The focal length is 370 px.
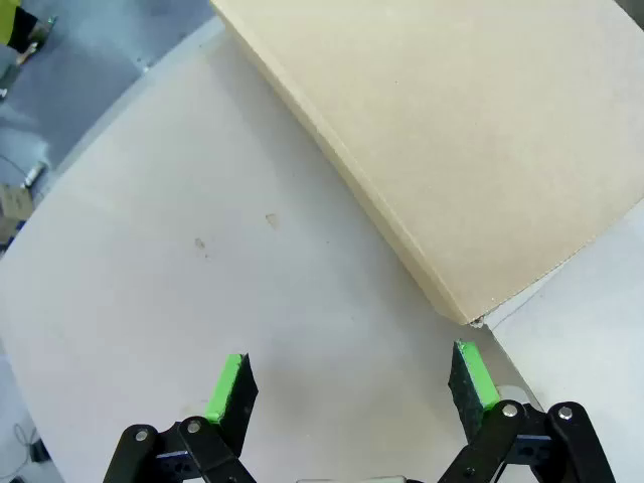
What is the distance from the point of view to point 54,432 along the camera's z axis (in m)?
0.283

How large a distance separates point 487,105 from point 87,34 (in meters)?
2.464

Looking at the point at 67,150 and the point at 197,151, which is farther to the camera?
the point at 67,150

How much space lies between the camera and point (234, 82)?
0.926ft

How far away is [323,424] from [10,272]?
394mm

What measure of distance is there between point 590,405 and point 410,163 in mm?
123

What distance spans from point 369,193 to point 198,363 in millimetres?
196

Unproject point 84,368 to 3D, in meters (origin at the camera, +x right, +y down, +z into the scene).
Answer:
(-0.224, 0.115, 0.280)

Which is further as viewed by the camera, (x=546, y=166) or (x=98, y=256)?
(x=98, y=256)

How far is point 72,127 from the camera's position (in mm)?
1520

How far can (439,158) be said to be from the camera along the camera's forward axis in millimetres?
124

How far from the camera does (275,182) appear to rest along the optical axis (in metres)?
0.262

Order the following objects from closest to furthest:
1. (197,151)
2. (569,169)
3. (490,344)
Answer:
(569,169) → (490,344) → (197,151)

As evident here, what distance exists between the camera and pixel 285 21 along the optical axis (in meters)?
0.149

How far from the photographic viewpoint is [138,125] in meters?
0.298

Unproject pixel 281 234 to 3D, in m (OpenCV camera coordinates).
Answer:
(-0.029, -0.008, 0.256)

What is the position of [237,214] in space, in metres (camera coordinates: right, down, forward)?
(-0.062, -0.024, 0.265)

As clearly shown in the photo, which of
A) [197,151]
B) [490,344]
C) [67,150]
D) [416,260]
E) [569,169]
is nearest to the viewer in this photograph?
[569,169]

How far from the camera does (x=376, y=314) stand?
0.776 ft

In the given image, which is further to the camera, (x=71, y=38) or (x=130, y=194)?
(x=71, y=38)

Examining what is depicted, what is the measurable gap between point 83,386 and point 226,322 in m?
0.179

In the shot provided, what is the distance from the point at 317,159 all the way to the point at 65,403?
340 millimetres

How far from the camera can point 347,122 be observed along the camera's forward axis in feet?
0.457
